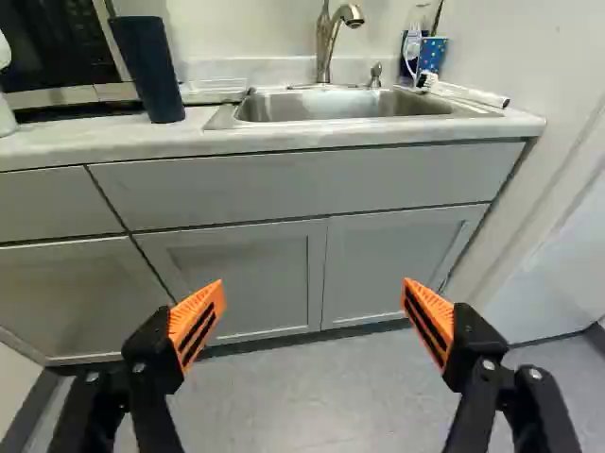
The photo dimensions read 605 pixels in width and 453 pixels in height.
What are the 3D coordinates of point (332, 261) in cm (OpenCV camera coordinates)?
(6.1, 7.5, 65.4)

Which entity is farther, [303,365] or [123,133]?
[303,365]

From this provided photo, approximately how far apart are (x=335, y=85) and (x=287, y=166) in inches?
21.75

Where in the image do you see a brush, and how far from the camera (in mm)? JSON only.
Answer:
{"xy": [467, 92], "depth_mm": 615}

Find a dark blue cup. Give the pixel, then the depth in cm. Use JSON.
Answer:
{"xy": [149, 71], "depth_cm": 40.3}

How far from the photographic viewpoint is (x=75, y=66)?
0.448 meters

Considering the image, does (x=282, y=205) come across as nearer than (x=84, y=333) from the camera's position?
Yes

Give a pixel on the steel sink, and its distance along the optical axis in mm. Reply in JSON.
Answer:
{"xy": [354, 105], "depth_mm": 817}

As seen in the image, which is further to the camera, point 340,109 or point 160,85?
point 340,109

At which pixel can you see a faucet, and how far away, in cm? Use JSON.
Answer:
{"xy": [326, 39], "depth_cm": 69.4}

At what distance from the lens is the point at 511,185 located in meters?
0.568

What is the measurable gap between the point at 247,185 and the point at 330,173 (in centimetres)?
17.7

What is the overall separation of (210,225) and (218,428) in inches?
30.00

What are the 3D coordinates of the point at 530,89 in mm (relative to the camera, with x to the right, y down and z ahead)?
(508, -341, 502)

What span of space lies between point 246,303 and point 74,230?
447 mm

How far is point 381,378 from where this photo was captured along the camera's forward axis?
2.901 ft

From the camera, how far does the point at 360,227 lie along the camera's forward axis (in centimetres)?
58.8

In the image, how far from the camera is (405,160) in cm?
48.6

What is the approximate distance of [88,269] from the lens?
21.19 inches

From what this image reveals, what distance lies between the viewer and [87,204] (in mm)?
450

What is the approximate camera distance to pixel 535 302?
2.270 feet

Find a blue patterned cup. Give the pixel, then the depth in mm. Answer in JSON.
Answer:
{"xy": [431, 54], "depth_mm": 739}
